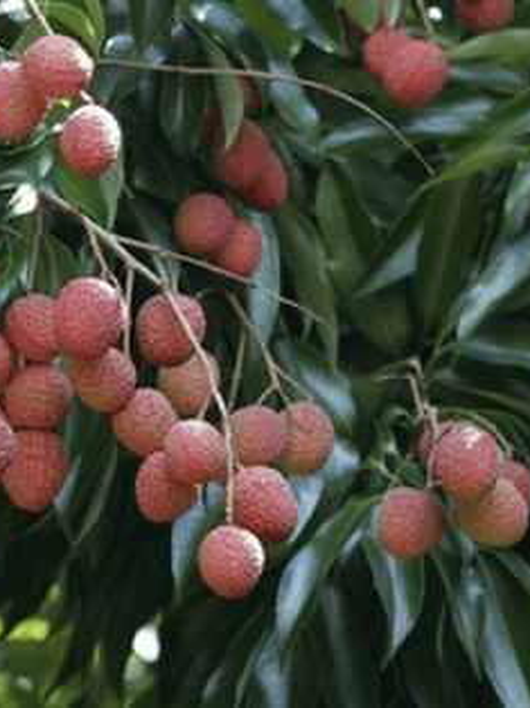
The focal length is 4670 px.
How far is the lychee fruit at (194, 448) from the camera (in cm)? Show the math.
Opposite edges: (194, 419), (194, 485)
Physical span ≈ 3.1 cm
Apparent span = 485 - 419 = 66 px
Distance from the camera = focal length * physical span / apparent span = 4670 * 3.1 / 66 = 219.3 cm
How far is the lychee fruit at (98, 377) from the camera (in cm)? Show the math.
Opposite edges: (68, 378), (137, 378)
Physical span ≈ 3.3 cm
Apparent span = 137 - 68 = 69 px
Distance from the camera = focal length * physical span / apparent span = 4670 * 3.3 / 69 = 223.3 cm
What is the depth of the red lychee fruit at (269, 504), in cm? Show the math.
Opposite edges: (265, 466), (265, 543)
Physical span ≈ 3.7 cm
Apparent span = 543 - 466 = 77 px
Distance from the camera = focal length * physical span / apparent span = 4670 * 3.7 / 77 = 224.4 cm
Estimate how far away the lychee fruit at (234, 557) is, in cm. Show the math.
Opposite edges: (230, 524), (230, 600)
Physical span ≈ 3.6 cm
Apparent span = 600 - 524 = 76 px
Distance from the camera = focal length * physical span / apparent span = 4670 * 3.6 / 76 = 221.2 cm
